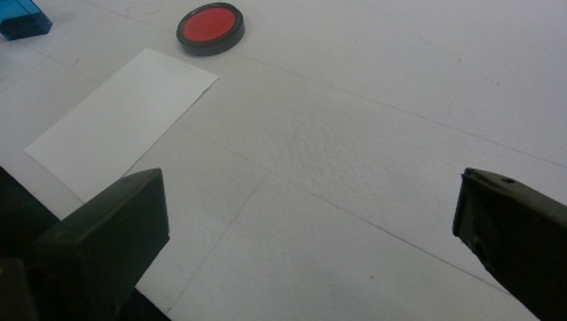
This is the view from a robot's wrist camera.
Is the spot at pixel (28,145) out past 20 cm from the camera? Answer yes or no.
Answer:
yes
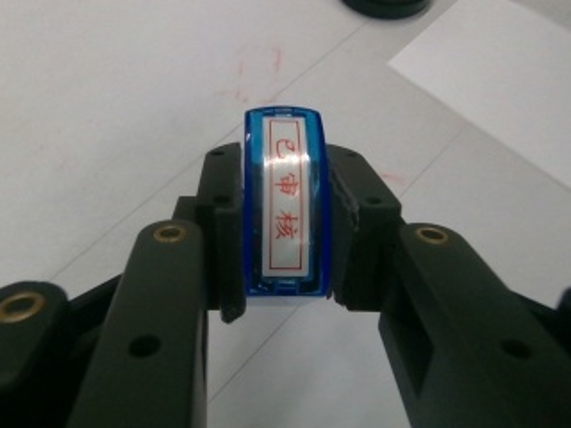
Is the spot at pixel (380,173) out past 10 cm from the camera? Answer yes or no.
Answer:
yes
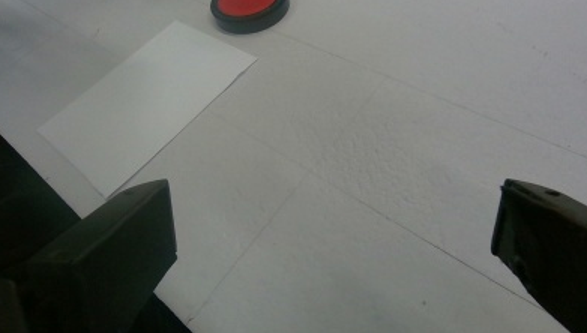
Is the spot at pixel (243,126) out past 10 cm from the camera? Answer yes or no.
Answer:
yes
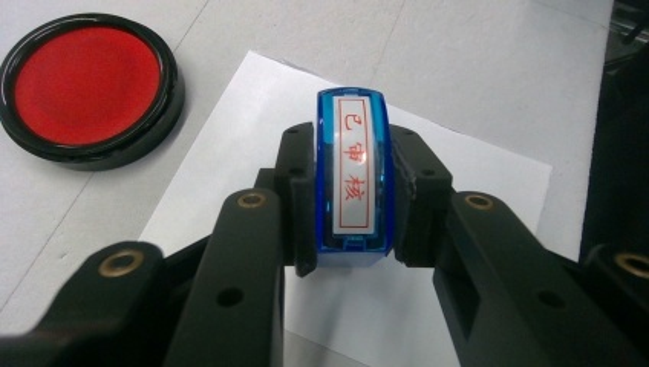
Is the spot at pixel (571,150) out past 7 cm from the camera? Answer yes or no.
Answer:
yes
